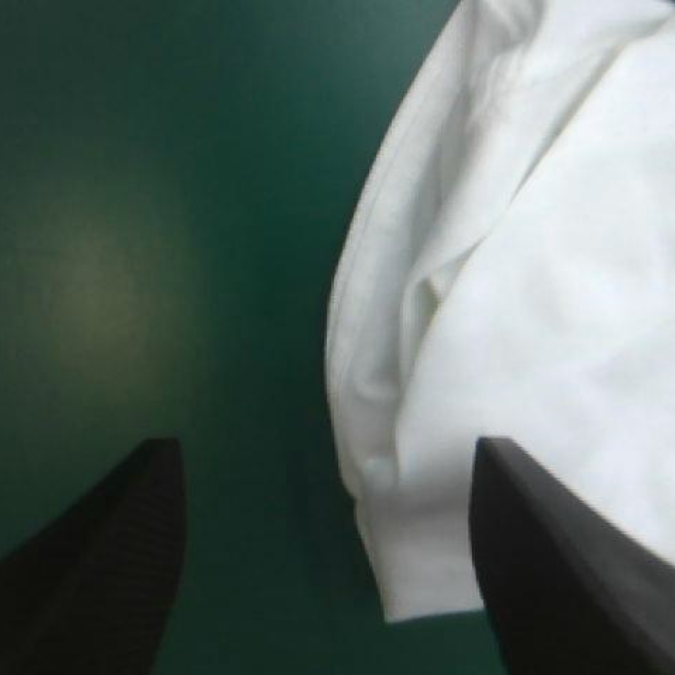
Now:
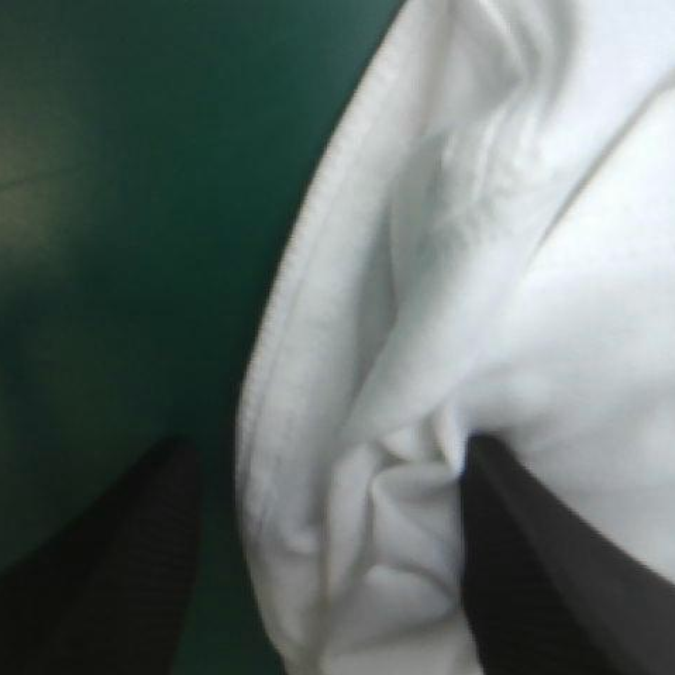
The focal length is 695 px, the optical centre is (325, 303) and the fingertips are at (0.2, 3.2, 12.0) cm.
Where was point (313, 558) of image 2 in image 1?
[377, 404]
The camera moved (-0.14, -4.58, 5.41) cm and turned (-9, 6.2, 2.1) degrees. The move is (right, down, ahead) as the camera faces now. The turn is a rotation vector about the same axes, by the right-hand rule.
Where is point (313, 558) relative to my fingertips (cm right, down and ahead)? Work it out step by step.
In image 1: (377, 404)
Lens distortion: small
Without the rotation = (377, 404) rotated by (9, -6.2, -2.1) degrees = (303, 293)
Parallax in y = 293 − 558 = -265 px
Pixels from centre = 293 − 303 = -10 px
Depth = (focal length × move down − pixels from centre × move ahead) ÷ parallax = (695 × (-4.58) − (-10) × 5.41) ÷ (-265) = (-3183.1 − (-54.1)) ÷ (-265) = -3129 ÷ (-265) = 11.8 cm
Right of the camera = (x − centre x) × depth ÷ focal length = (313 − 325) × 11.8 ÷ 695 = -0.2 cm
Down from the camera = (y − centre y) × depth ÷ focal length = (558 − 303) × 11.8 ÷ 695 = 4.3 cm
Offset = (right, down, depth) − fingertips = (-0.2, 4.3, 11.8) − (0.2, 3.2, 12.0) = (-0.4, 1.1, -0.2) cm
Would the fingertips close on that exact spot? maybe
